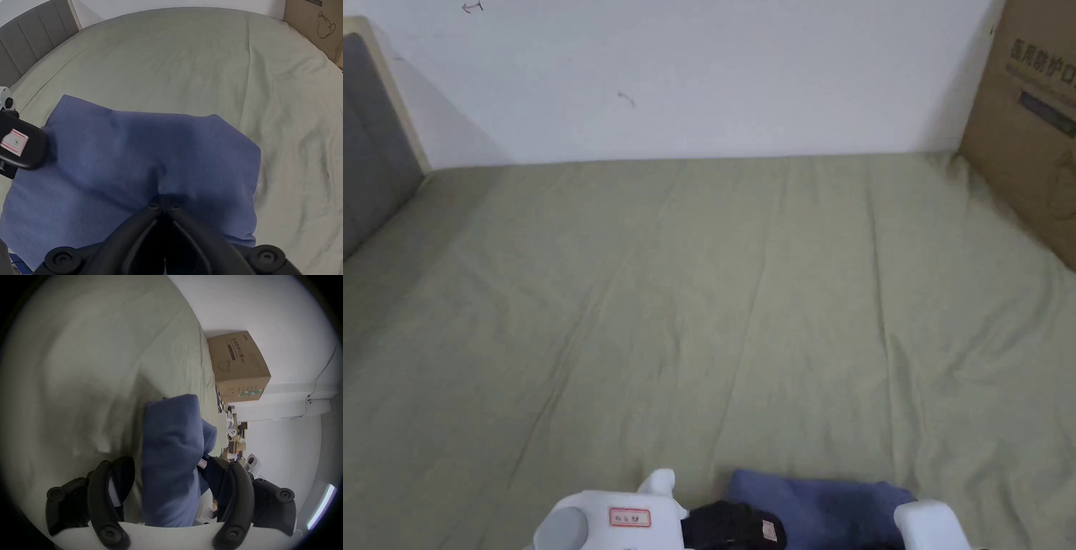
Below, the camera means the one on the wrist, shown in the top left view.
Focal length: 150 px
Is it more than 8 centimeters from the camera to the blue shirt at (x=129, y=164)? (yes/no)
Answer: Yes.
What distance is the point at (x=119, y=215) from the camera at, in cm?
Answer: The depth is 11.5 centimeters.
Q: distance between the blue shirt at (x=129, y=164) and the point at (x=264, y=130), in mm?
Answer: About 152 millimeters apart.
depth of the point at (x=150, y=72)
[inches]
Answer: 9.3 inches from the camera.
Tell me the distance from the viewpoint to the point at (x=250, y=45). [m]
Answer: Around 0.283 meters.
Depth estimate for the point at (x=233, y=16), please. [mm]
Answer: Roughly 493 millimeters from the viewpoint.
